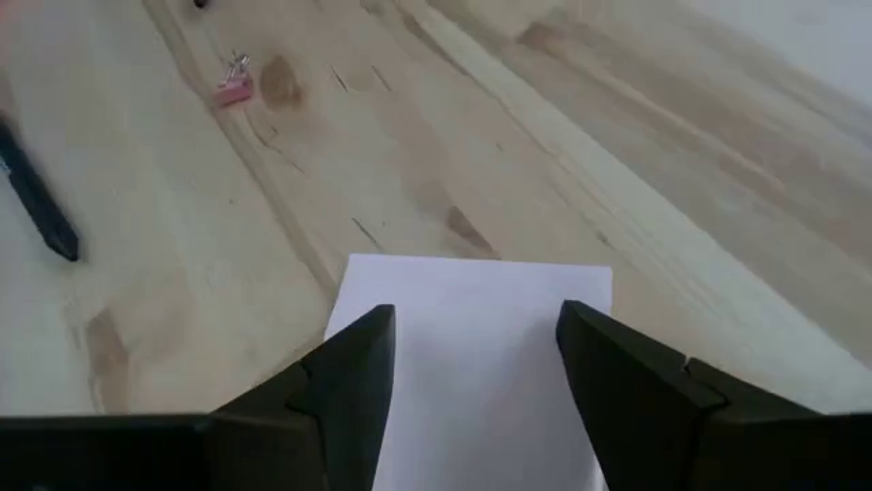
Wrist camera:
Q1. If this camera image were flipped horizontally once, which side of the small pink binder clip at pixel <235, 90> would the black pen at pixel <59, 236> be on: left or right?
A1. right

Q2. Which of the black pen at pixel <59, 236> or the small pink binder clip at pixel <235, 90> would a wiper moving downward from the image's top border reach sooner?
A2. the small pink binder clip

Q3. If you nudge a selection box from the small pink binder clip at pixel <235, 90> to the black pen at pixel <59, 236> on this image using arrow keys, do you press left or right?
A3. left

